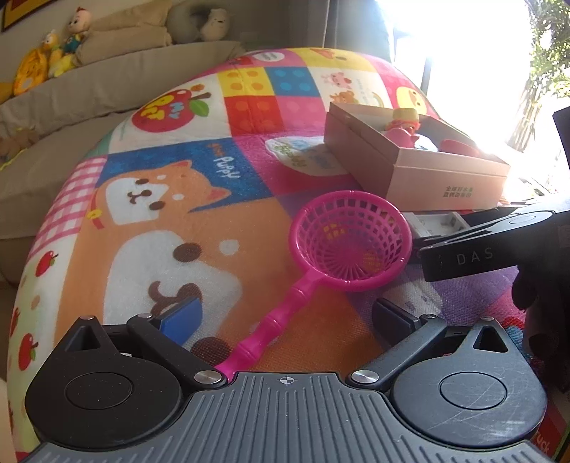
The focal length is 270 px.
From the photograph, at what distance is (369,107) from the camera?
0.37m

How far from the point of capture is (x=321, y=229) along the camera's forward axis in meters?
0.18

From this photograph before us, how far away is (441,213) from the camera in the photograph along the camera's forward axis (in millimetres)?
259

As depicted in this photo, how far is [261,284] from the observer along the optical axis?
0.18 meters

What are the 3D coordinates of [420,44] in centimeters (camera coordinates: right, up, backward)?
(150.3, 211.2, -210.2)

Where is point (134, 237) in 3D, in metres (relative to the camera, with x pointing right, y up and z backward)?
(-0.128, -0.002, -0.201)

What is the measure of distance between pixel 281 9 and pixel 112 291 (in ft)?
4.50

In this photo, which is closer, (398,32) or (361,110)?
(361,110)

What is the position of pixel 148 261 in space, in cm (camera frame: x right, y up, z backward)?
(-10.3, -2.0, -18.1)

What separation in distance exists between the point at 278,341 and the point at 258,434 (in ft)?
0.34

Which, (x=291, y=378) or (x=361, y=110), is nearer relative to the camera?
(x=291, y=378)

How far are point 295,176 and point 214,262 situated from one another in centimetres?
15.6

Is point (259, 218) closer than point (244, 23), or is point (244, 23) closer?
point (259, 218)

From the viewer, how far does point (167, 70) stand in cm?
90.4

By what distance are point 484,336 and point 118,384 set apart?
0.12 metres

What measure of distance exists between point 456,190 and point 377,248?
15.8cm

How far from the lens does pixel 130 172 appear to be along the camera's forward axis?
0.962 feet

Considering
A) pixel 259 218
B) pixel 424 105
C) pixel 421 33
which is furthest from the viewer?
pixel 421 33

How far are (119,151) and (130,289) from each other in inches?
11.12

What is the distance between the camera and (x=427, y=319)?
91mm

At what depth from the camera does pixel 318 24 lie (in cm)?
70.3

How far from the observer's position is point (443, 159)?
0.22 metres

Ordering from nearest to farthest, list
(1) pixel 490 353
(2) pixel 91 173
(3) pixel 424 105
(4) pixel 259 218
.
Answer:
(1) pixel 490 353 < (4) pixel 259 218 < (2) pixel 91 173 < (3) pixel 424 105
